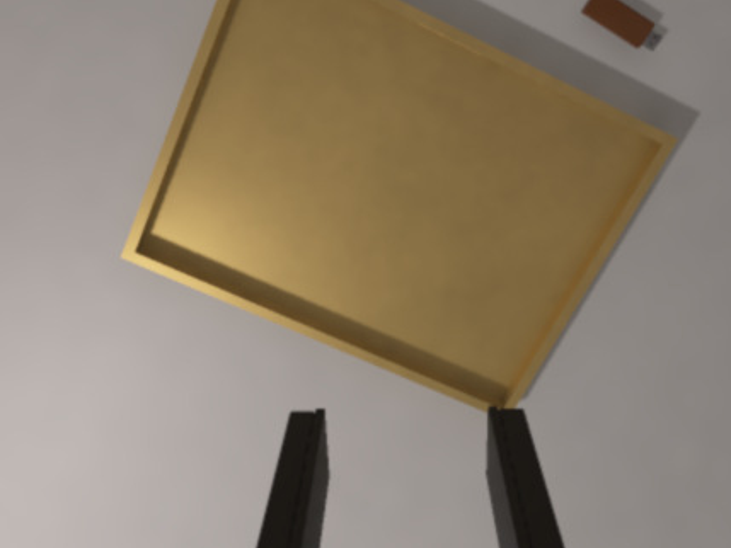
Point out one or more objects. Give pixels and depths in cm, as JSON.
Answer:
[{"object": "tray", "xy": [387, 179], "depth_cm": 35.8}, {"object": "plug", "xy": [621, 19], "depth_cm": 32.4}]

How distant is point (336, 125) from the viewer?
349 mm

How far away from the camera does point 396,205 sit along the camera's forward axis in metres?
0.363

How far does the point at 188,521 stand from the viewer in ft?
1.453

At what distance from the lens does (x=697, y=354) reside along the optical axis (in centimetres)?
39.1

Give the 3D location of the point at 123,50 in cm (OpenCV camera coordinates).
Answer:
(-12.1, -11.2, 34.3)

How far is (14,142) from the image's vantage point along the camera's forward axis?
36.1 centimetres

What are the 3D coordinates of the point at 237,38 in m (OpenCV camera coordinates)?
(-0.063, -0.116, 0.336)

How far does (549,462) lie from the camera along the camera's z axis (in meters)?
0.419

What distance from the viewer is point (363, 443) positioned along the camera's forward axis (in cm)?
41.9

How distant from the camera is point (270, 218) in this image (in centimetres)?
36.8
